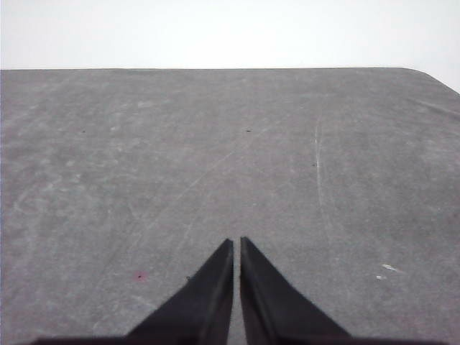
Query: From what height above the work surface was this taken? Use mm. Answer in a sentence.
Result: The camera is 207 mm above the work surface.
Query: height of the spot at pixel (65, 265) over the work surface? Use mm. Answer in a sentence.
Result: Measured up from the work surface, the spot at pixel (65, 265) is at 0 mm.
